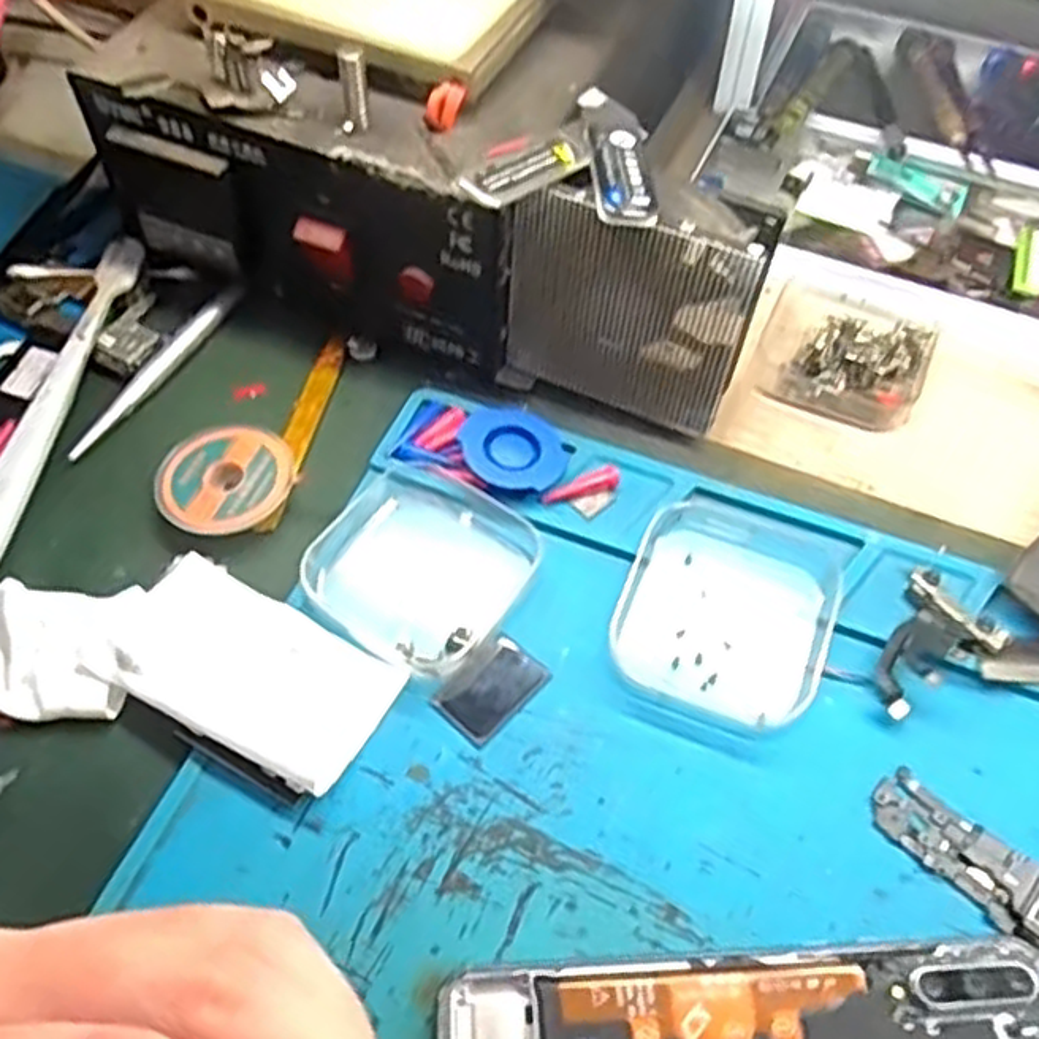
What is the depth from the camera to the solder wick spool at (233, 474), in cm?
32.5
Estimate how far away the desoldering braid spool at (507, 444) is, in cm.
33.0
